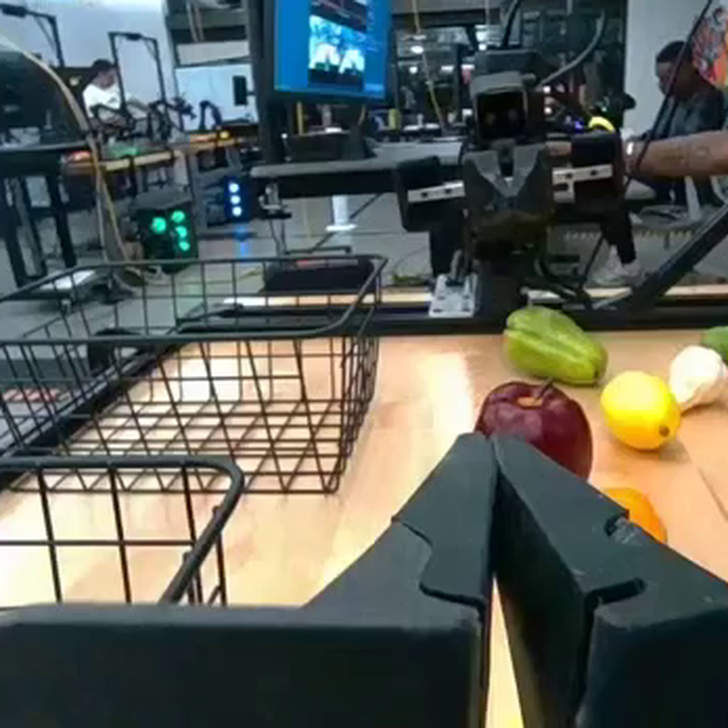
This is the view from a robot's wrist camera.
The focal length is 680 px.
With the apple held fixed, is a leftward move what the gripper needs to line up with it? no
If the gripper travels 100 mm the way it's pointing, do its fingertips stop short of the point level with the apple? yes
